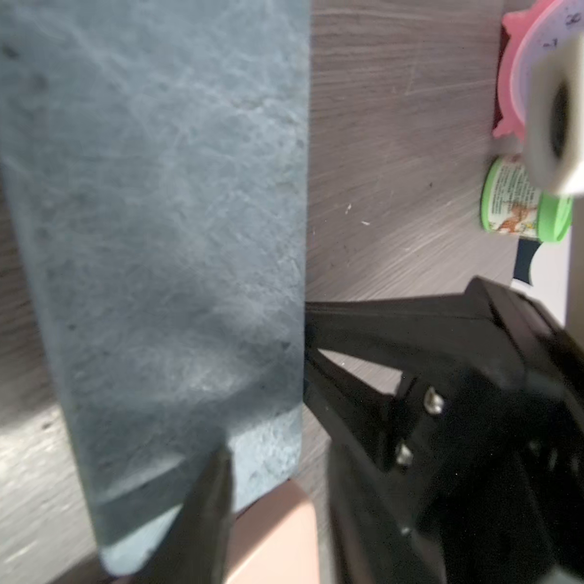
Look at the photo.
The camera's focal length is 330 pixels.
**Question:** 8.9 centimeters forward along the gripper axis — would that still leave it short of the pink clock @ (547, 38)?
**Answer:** yes

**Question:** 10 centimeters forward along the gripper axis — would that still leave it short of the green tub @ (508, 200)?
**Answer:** yes

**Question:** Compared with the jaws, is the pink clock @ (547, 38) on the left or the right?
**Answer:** right

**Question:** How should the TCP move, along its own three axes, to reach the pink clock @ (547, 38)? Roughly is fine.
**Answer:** right 0.18 meters, up 0.13 meters, forward 0.20 meters

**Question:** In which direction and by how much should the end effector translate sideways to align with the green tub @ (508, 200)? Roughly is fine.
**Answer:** right 0.19 meters

